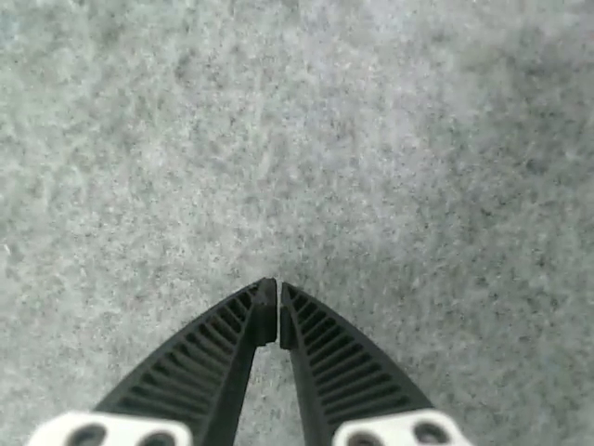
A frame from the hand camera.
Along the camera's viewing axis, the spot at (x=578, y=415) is 5.2 inches out.
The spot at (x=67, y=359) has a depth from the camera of 5.4 inches.
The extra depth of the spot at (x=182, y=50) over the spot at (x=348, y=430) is 2.9 inches.
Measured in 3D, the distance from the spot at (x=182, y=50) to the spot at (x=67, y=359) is 4.4 inches.
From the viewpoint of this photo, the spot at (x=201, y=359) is 3.7 inches away.
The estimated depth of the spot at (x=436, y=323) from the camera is 5.3 inches.
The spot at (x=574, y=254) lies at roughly 5.4 inches from the camera.
